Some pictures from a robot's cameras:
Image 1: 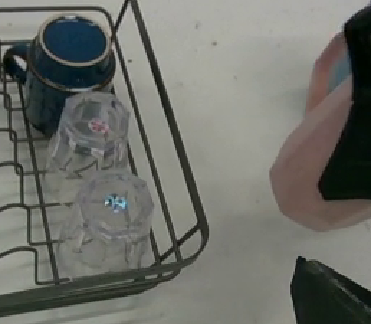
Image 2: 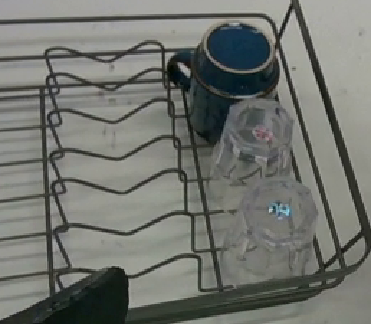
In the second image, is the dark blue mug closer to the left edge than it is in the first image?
no

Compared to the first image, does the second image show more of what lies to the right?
no

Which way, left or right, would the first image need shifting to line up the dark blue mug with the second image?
right

